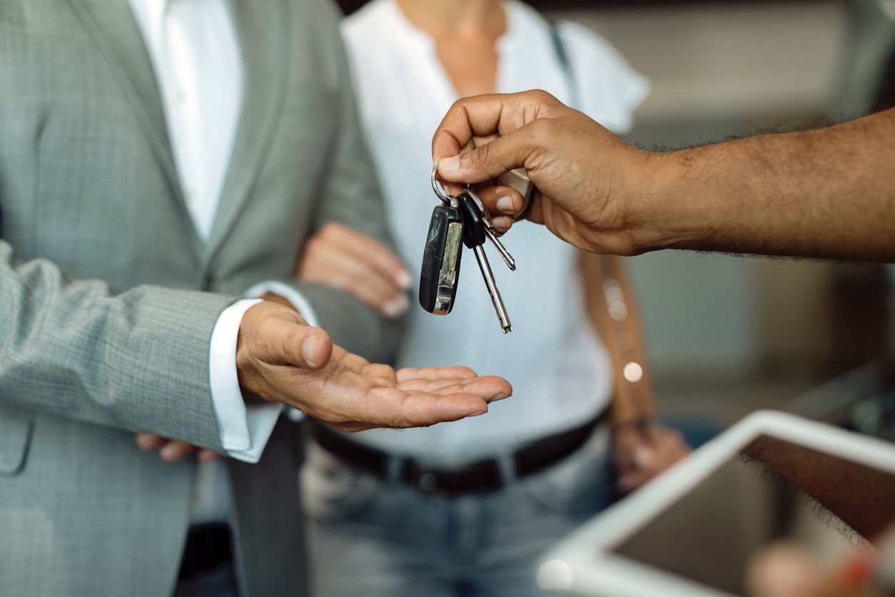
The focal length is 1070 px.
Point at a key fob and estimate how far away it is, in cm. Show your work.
Position in the image: (441, 260)
Edges: (435, 313), (448, 205)
Size in the image = sqrt((448 - 435)**2 + (313 - 205)**2) = 109 px
Physical size ~ 7.0 cm
Distance from the camera = focal length * physical size / size in the image = 1070 * 7.0 / 109 = 68.7 cm
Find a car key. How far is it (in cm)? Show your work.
Position in the image: (476, 242)
Edges: (467, 188), (508, 331)
Size in the image = sqrt((508 - 467)**2 + (331 - 188)**2) = 149 px
Physical size ~ 9.5 cm
Distance from the camera = focal length * physical size / size in the image = 1070 * 9.5 / 149 = 68.2 cm
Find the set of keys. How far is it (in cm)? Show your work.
Position in the image: (448, 251)
Edges: (436, 166), (452, 308)
Size in the image = sqrt((452 - 436)**2 + (308 - 166)**2) = 143 px
Physical size ~ 9.1 cm
Distance from the camera = focal length * physical size / size in the image = 1070 * 9.1 / 143 = 68.1 cm
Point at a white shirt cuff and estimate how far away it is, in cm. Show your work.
Position in the image: (229, 395)
Edges: (224, 310), (249, 462)
Size in the image = sqrt((249 - 224)**2 + (462 - 310)**2) = 154 px
Physical size ~ 10.3 cm
Distance from the camera = focal length * physical size / size in the image = 1070 * 10.3 / 154 = 71.6 cm
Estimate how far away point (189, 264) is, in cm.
80.4
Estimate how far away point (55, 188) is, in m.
0.749
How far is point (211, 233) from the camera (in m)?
0.814
